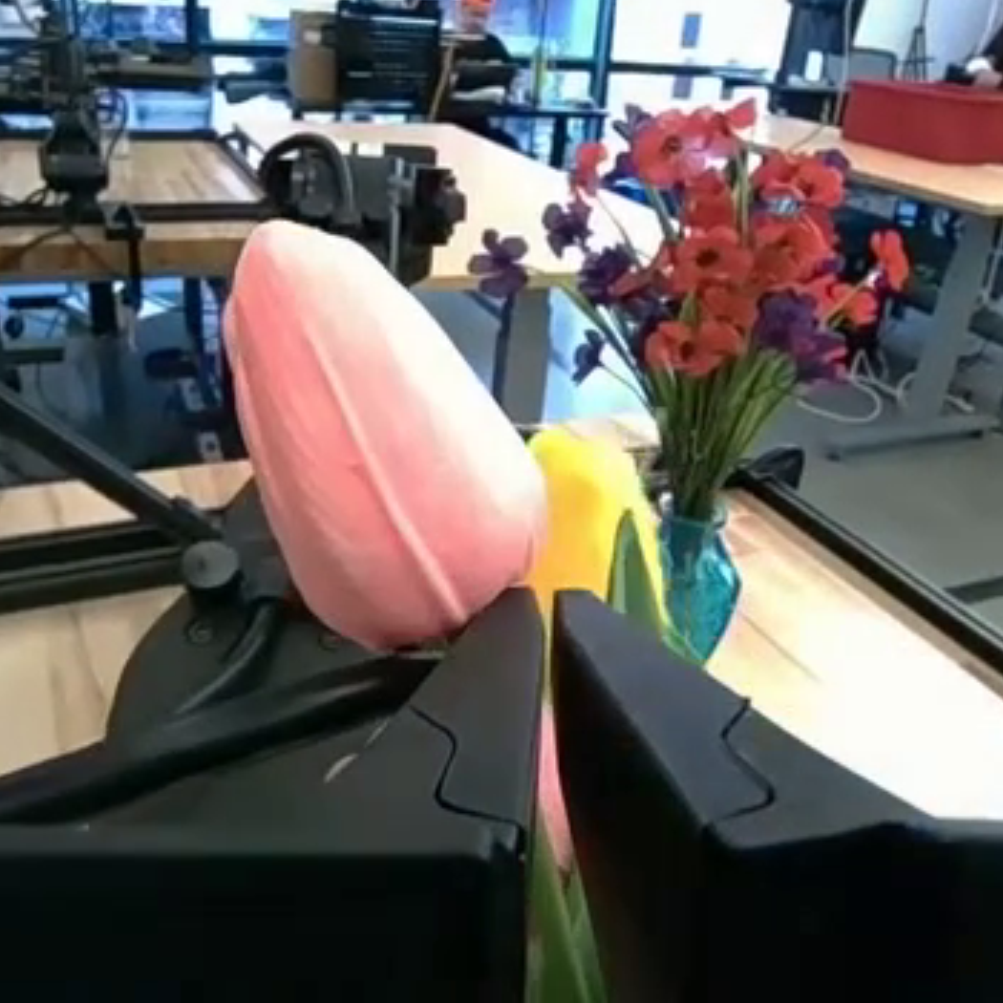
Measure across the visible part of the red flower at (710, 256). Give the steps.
True span: about 3.2 cm
Edge pixels: (676, 265), (743, 249)
Apparent span = sqrt((743 - 676)^2 + (265 - 249)^2) = 69 px
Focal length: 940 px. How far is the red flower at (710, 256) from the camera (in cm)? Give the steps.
Distance = focal length * true span / apparent span = 940 * 3.2 / 69 = 43.6 cm
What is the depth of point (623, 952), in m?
0.078
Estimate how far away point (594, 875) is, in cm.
8.6
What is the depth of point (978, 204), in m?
2.477
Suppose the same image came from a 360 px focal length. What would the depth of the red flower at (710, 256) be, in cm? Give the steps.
Distance = focal length * true span / apparent span = 360 * 3.2 / 69 = 16.7 cm
